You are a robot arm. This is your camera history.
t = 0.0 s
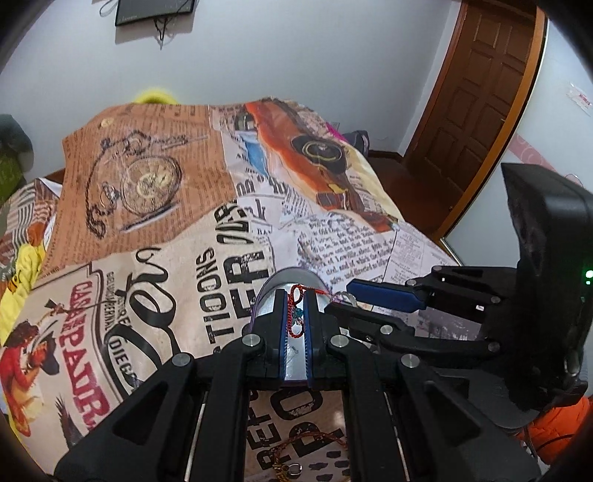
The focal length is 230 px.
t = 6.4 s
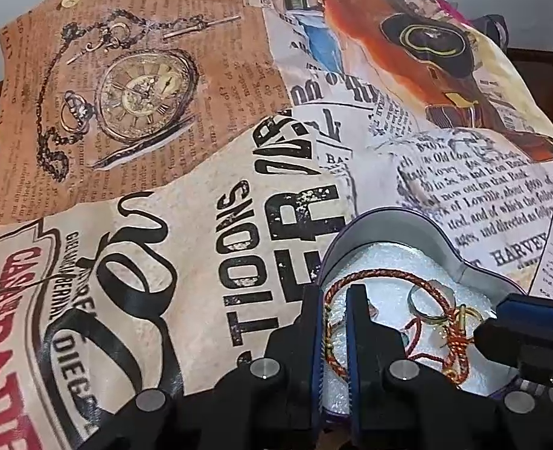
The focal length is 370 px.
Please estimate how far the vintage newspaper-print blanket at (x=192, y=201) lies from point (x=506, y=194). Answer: 20 centimetres
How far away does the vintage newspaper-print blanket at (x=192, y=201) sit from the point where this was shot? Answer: 23 centimetres
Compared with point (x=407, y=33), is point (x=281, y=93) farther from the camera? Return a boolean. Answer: false
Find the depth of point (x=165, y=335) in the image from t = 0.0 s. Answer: 16 centimetres
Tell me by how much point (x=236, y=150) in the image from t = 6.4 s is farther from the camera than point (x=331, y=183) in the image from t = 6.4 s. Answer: 10 centimetres
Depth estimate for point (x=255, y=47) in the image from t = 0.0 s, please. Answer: 87 centimetres
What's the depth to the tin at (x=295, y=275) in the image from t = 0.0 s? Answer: 19 centimetres
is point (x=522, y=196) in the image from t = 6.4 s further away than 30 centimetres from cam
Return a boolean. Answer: false
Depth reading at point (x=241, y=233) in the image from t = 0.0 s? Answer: 25 centimetres
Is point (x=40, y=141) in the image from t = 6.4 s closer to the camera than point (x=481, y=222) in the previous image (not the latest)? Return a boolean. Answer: true
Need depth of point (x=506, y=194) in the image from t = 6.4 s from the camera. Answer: 20 centimetres
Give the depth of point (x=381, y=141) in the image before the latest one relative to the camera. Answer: 180 centimetres
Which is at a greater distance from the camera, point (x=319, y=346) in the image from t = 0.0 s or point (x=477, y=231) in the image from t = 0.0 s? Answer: point (x=477, y=231) in the image from t = 0.0 s
